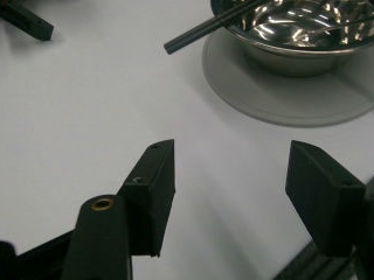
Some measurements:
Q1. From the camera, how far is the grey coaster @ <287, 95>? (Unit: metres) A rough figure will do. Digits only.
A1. 0.19

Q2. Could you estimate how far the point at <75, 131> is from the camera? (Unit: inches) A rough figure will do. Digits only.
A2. 8

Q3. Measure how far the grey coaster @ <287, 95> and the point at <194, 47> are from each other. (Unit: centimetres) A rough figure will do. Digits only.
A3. 10

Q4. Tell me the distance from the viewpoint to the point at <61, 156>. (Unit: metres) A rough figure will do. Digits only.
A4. 0.19

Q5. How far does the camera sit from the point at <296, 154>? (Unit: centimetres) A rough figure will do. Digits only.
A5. 9

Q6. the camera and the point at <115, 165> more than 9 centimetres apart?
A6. yes

